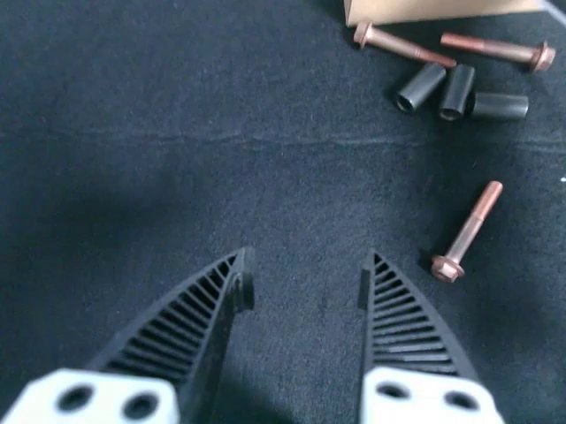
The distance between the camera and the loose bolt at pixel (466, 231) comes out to 9.9 inches.
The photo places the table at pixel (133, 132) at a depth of 11.1 inches.
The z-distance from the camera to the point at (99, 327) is 10.0 inches.
